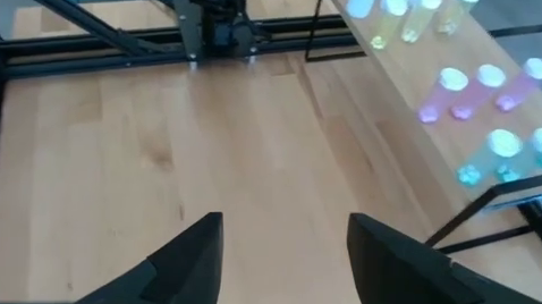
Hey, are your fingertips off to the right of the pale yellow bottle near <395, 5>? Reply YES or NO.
NO
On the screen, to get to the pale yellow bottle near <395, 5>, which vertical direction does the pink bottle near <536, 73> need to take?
up
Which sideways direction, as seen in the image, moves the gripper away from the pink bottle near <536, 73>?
left
